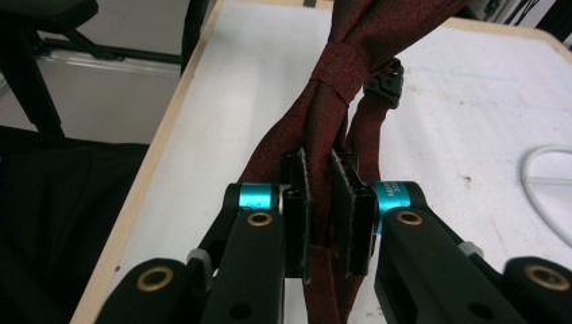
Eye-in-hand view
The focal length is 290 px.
Along the viewing direction, how far away is the surface at column 181, row 192?
1. 17.9 inches
2. 1.8 inches
3. 8.4 inches
4. 3.9 inches
3

Range to the surface at column 352, row 162?
1. 2.3 inches
2. 3.8 inches
3. 6.3 inches
4. 1.4 inches
2

Is the surface at column 150, row 45 further back in the scene than the surface at column 529, row 115?
1. No
2. Yes
2

In the actual world, the surface at column 150, row 45 is how far from the surface at column 529, row 115?
1. 72.5 inches
2. 118.4 inches
1

I want to know how far the surface at column 216, row 69 is from the surface at column 181, row 192.
1. 6.3 inches
2. 4.0 inches
1

What's the depth to the surface at column 484, row 154?
1. 10.9 inches
2. 3.0 inches
3. 5.7 inches
4. 20.8 inches
1

i need the depth for the surface at column 216, row 69
1. 19.9 inches
2. 7.7 inches
3. 4.8 inches
4. 12.4 inches
4

Tell me the distance between the surface at column 484, row 154 and the surface at column 225, row 100.
1. 5.0 inches
2. 9.9 inches
2

